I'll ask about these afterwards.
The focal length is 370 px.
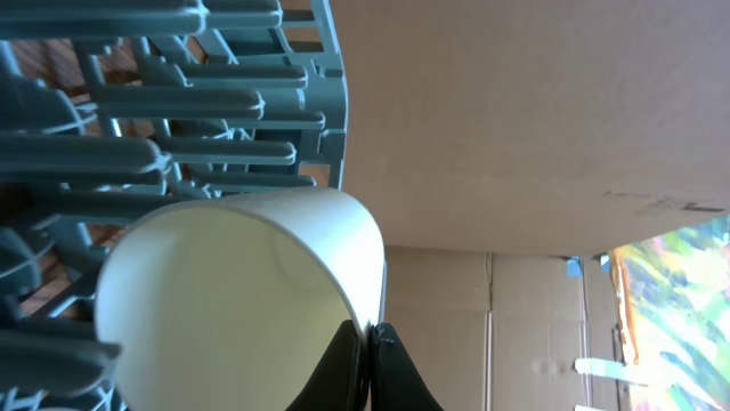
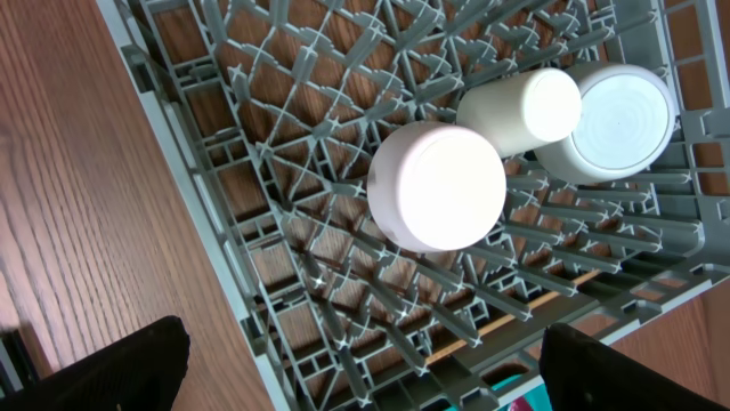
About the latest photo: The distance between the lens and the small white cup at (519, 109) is 0.29 m.
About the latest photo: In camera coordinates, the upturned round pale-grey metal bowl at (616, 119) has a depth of 0.32 m.
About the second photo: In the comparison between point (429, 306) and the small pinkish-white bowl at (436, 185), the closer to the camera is the small pinkish-white bowl at (436, 185).
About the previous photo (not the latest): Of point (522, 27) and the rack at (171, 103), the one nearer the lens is the rack at (171, 103).
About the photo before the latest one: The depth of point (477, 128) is 0.51 m.
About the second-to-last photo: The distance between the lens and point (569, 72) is 0.38 m.
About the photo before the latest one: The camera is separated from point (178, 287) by 0.12 m.
